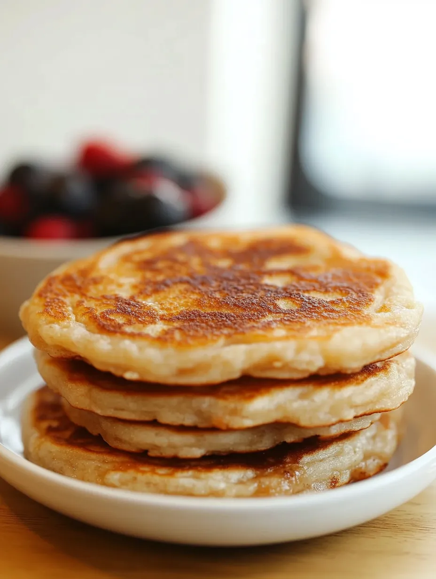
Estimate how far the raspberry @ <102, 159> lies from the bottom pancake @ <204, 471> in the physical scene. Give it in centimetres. 21.3 centimeters.
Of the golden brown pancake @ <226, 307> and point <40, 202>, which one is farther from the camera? Point <40, 202>.
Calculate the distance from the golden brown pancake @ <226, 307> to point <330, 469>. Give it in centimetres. 5.0 centimeters.
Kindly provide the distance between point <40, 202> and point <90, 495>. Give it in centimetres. 19.7 centimeters.
